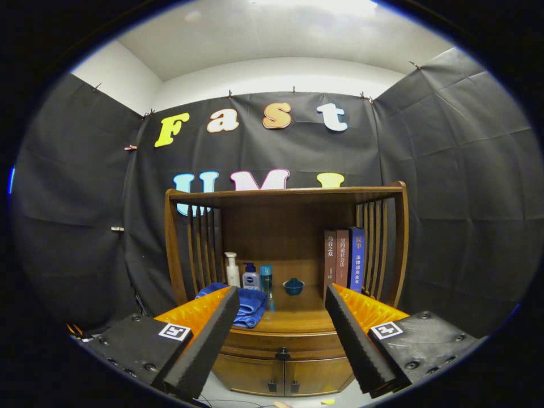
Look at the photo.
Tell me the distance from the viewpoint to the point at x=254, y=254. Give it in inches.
approximately 27.8 in

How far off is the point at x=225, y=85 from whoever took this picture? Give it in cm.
approximately 118.7 cm

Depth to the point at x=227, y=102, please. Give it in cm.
approximately 113.9 cm

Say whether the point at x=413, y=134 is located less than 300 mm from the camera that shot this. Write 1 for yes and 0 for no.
0

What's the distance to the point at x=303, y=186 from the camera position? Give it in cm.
approximately 101.5 cm

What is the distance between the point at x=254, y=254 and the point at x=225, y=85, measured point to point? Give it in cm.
approximately 146.1 cm

